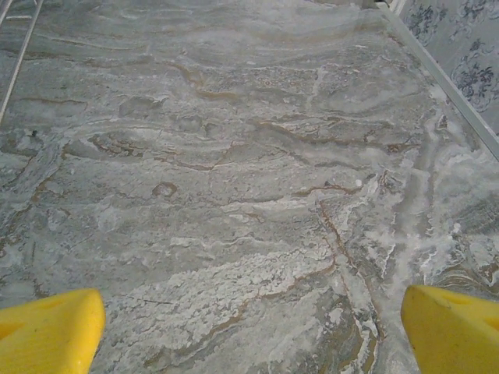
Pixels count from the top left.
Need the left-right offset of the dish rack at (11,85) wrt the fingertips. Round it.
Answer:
Left 18 cm.
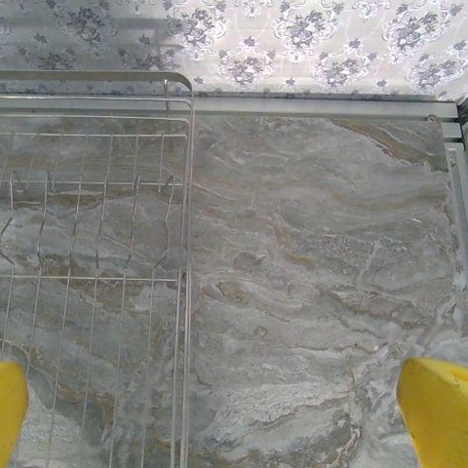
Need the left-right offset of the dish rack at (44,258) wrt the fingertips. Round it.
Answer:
Left 19 cm.
